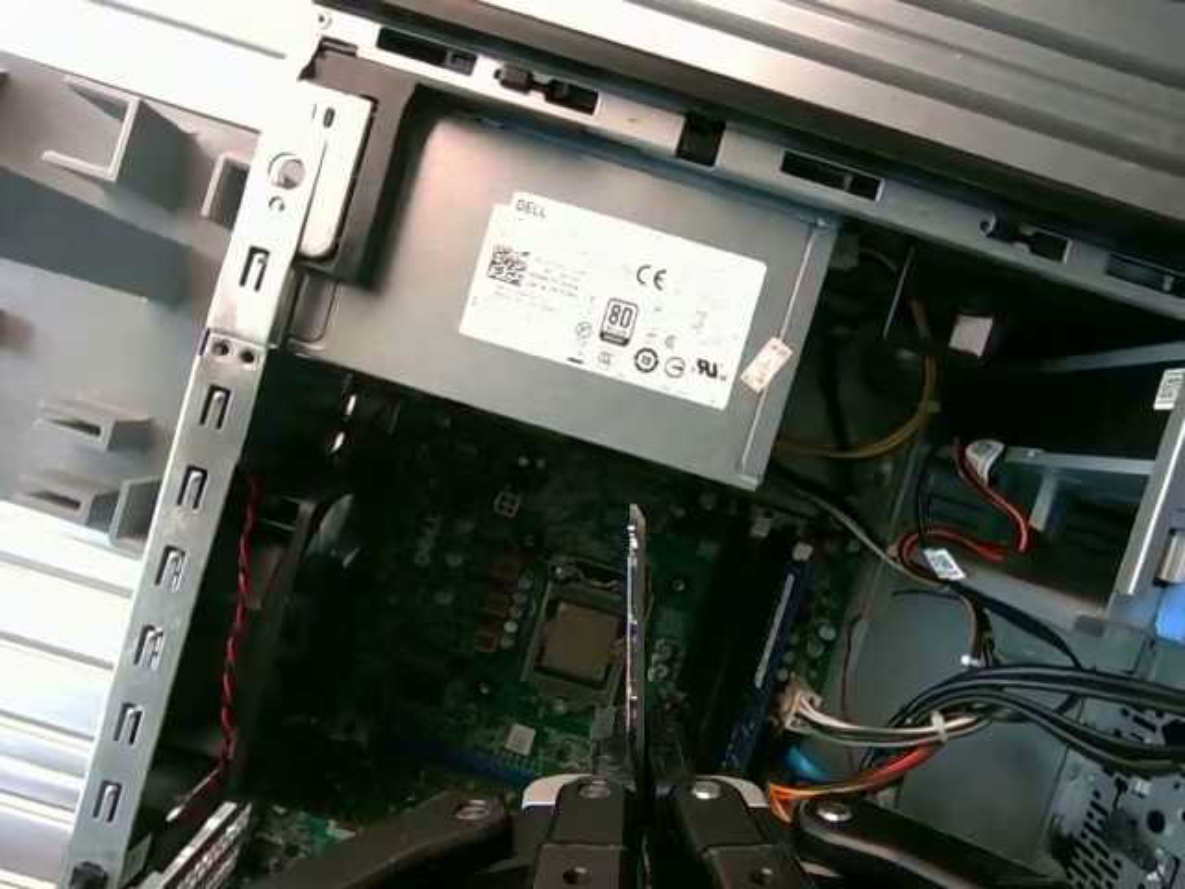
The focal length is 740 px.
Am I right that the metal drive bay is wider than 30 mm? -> yes
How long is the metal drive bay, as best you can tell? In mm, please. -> approx. 78 mm
